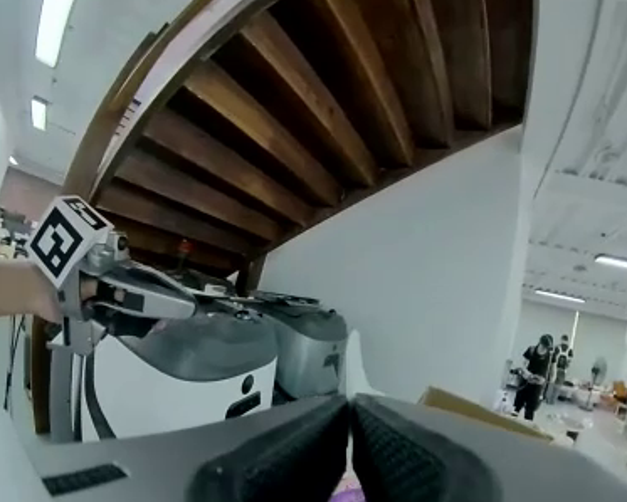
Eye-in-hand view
Depth reading at the spot at pixel (471, 370)?
Options: 1.84 meters | 1.15 meters
1.15 meters
What's the distance to the spot at pixel (353, 301) from the camera position?
Options: 0.98 meters | 1.57 meters
1.57 meters
From this vantage point, how far off is the spot at pixel (367, 353)?
Options: 0.37 meters | 1.45 meters | 0.73 meters
1.45 meters
Guess how far the spot at pixel (572, 131) is from the lens.
Options: 1.36 meters | 2.05 meters | 0.91 meters
0.91 meters
